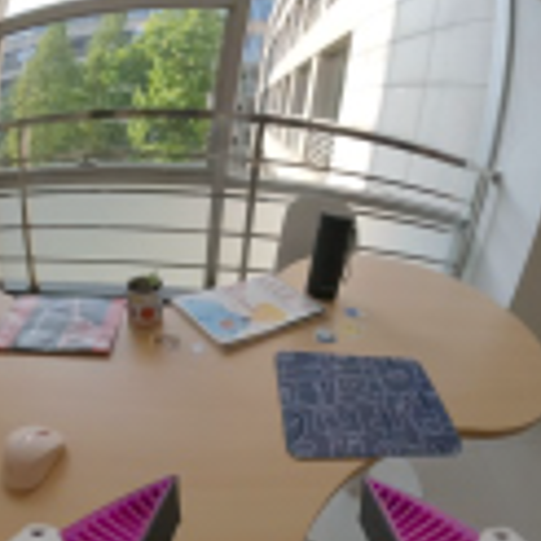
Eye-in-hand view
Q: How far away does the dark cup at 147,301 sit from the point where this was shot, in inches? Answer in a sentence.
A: Relative to the camera, the dark cup at 147,301 sits at a depth of 27.2 in.
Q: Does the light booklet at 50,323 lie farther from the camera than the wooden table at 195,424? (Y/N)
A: Y.
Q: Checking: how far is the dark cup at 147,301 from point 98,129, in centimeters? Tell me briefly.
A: Straight-line distance, the dark cup at 147,301 to point 98,129: 154.5 cm.
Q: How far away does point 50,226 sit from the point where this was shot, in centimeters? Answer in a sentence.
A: Relative to the camera, point 50,226 sits at a depth of 191.1 cm.
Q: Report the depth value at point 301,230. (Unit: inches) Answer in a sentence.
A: The z-distance from the camera to point 301,230 is 64.6 in.
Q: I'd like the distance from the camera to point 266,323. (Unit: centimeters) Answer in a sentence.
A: Relative to the camera, point 266,323 sits at a depth of 77.9 cm.
